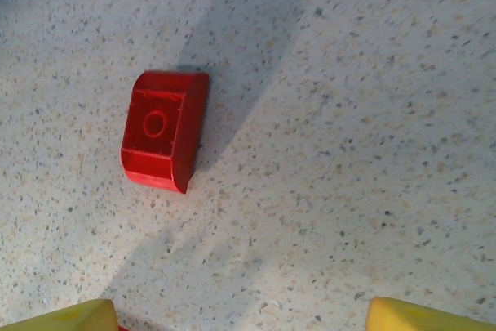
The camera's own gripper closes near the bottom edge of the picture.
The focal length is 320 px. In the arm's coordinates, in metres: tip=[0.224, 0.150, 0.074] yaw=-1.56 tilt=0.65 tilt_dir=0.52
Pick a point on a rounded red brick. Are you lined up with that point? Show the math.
Rounded red brick: pixel (164, 130)
Where the gripper would land if lowered straight down: (287, 281)
Gap right in the picture ≈ -0.052 m
Gap up in the picture ≈ 0.074 m
Picture right, in the arm's axes = (cos(yaw), sin(yaw)) = (cos(-1.56), sin(-1.56)) = (0.011, -1.000)
Picture up, in the arm's axes = (-sin(yaw), cos(yaw)) = (1.000, 0.011)
Move = gap right × picture right + gap up × picture up = -0.052 × (0.011, -1.000) + 0.074 × (1.000, 0.011) = (0.073, 0.053) m
New position = tip + move = (0.224, 0.150) + (0.073, 0.053) = (0.297, 0.203) m
Distance to move = √(0.073² + 0.053²) = 0.090 m
Lined up (within 0.02 m)? 0.090 ≥ 0.02, so no
